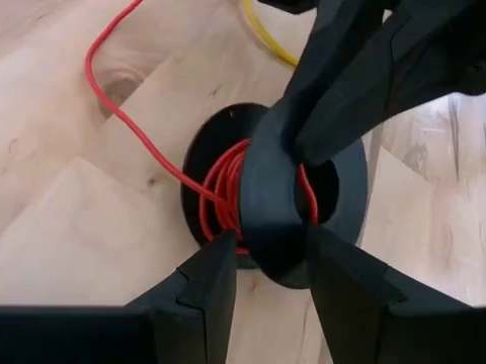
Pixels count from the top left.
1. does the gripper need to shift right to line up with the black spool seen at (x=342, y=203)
yes
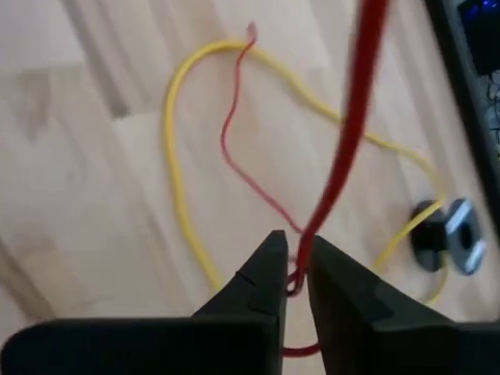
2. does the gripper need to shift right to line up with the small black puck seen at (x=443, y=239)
yes
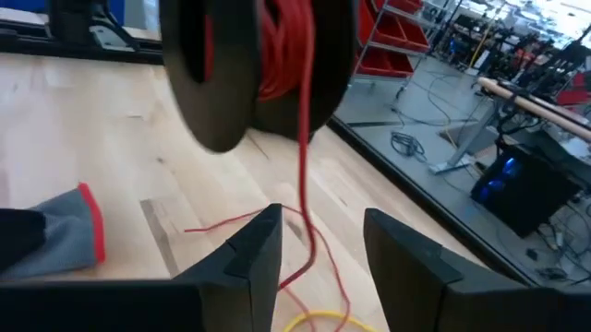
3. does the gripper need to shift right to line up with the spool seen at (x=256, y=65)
no
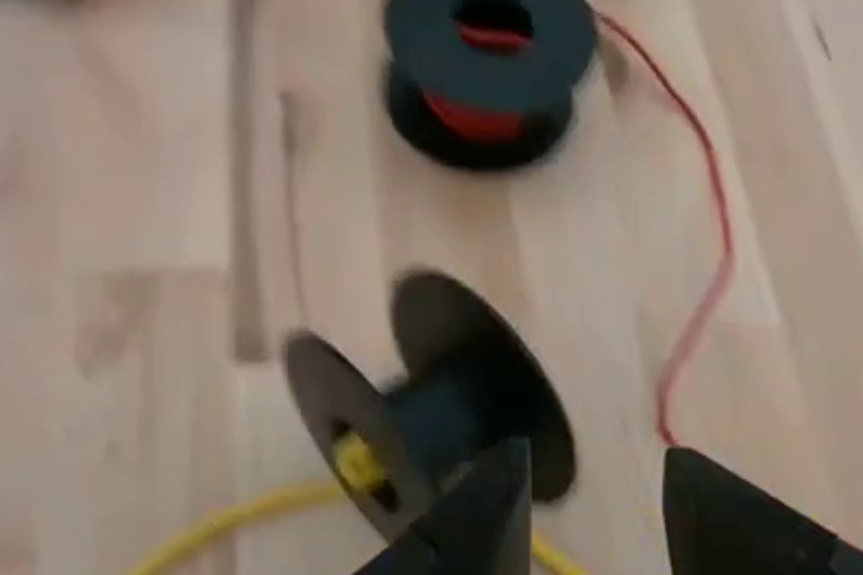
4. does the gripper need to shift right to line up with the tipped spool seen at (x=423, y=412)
no
